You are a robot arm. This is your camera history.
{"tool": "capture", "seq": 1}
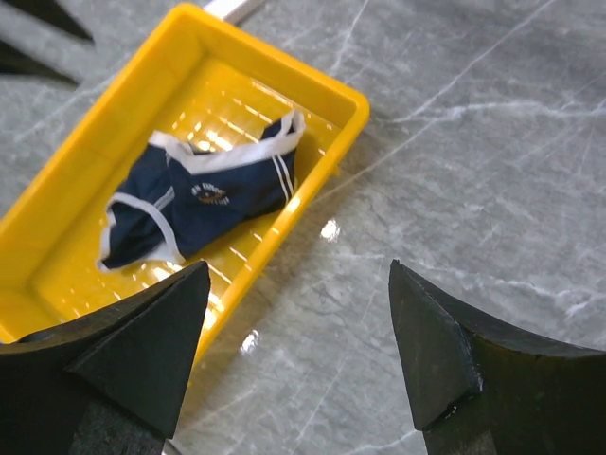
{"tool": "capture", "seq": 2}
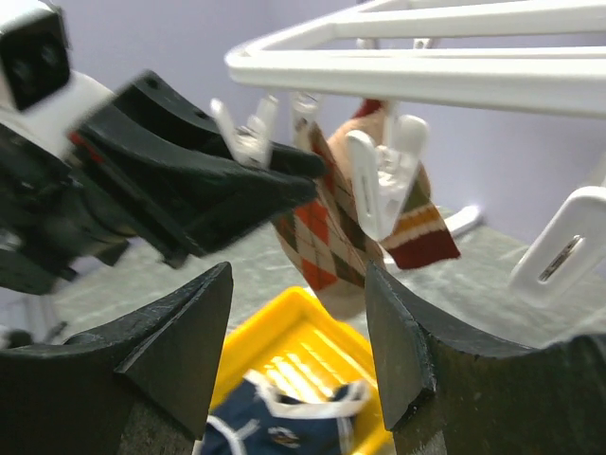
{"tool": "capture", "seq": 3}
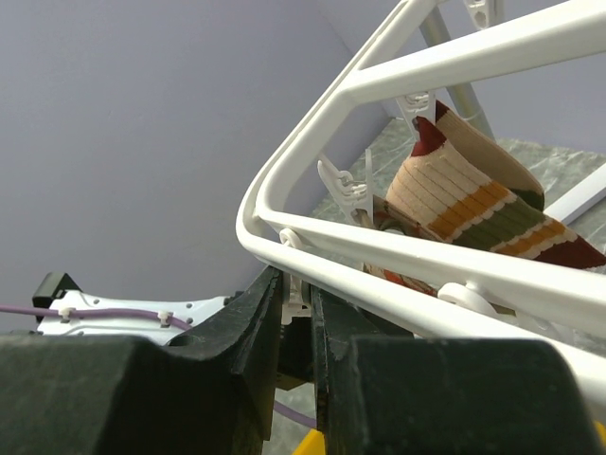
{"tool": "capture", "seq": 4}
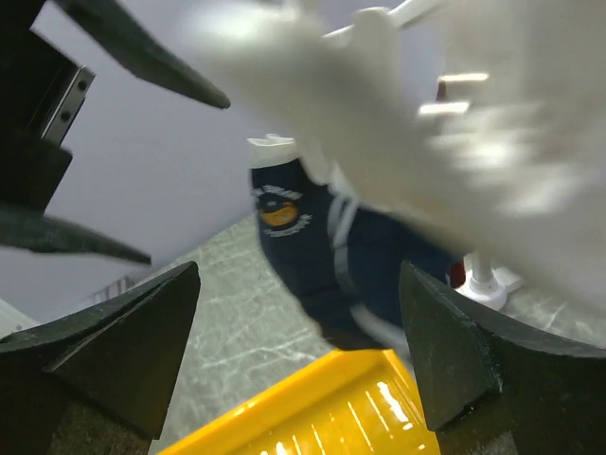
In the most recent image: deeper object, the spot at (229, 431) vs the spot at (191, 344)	spot at (191, 344)
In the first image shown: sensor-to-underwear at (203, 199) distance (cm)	35.5
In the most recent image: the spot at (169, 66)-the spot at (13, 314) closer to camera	spot at (169, 66)
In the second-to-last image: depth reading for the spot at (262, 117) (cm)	80.8
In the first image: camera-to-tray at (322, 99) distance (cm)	36.9
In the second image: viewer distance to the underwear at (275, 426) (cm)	43.2
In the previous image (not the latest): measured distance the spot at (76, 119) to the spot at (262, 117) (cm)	35.1
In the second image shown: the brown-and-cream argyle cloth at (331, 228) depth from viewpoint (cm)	28.2
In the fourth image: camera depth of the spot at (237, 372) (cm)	56.3
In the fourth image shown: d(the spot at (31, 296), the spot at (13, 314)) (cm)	34.9
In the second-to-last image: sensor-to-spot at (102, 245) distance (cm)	74.4
